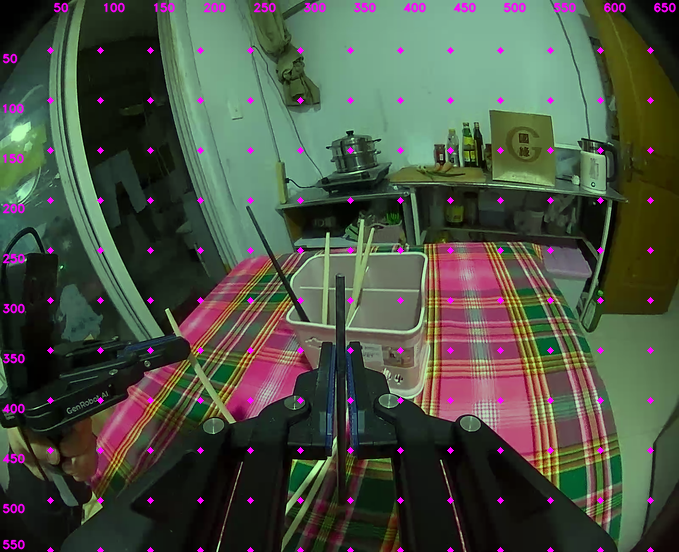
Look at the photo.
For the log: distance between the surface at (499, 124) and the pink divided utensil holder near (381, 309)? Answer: 102.1 centimetres
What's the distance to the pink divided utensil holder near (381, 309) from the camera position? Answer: 28.0 centimetres
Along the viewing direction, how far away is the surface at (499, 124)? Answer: 75.3 centimetres
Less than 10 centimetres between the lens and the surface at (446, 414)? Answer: no
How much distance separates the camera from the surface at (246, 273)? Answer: 67.1 centimetres
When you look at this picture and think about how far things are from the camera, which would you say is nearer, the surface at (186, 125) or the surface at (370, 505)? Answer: the surface at (370, 505)
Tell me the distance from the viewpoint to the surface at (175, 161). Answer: 228.9 centimetres
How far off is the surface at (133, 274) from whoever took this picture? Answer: 224.0 centimetres
